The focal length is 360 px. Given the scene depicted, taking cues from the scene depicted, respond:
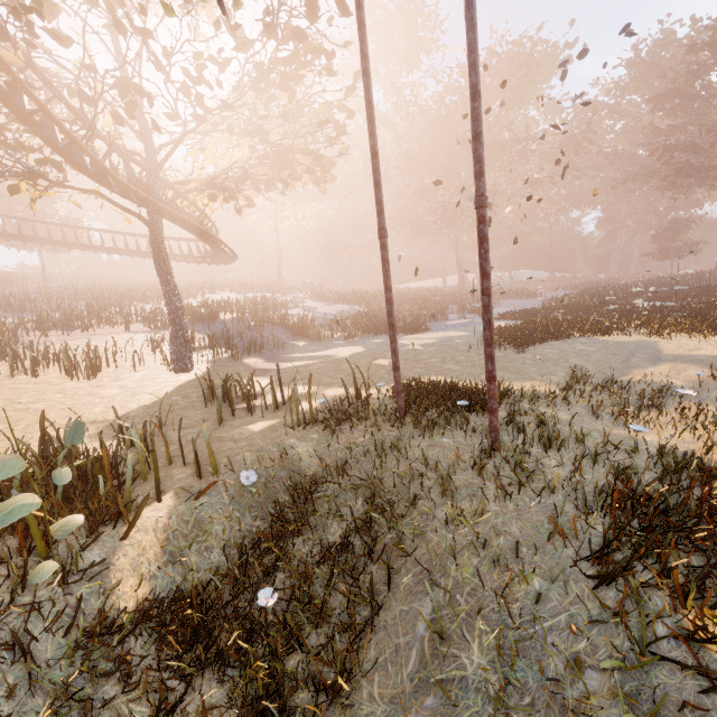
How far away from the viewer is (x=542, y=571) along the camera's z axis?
355 cm

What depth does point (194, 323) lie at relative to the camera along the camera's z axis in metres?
23.5

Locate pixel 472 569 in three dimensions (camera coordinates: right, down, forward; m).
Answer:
(1.21, 2.24, 3.80)

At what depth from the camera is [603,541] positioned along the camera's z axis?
3.41 m

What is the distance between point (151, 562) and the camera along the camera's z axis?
459cm

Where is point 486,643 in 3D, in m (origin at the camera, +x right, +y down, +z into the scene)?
(1.11, 2.47, 3.11)

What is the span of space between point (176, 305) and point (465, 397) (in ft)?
40.2

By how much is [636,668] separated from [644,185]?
72.4 metres

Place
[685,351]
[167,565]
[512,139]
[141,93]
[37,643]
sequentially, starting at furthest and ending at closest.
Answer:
[512,139] > [685,351] > [141,93] > [167,565] > [37,643]

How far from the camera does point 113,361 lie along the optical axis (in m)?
15.3

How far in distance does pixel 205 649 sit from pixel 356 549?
6.51 feet

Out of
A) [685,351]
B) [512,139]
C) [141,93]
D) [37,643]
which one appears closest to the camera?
[37,643]

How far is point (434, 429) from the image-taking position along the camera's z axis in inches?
258

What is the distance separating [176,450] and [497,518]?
6330mm

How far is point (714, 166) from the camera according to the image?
35594 millimetres

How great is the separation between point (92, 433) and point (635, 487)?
11.2 m

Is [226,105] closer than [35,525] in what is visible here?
No

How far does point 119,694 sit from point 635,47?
83445mm

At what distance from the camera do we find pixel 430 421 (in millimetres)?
6613

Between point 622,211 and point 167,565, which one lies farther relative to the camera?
point 622,211

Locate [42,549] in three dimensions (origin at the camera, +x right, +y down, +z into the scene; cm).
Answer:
(-343, 207, 389)

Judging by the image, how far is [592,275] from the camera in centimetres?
6731
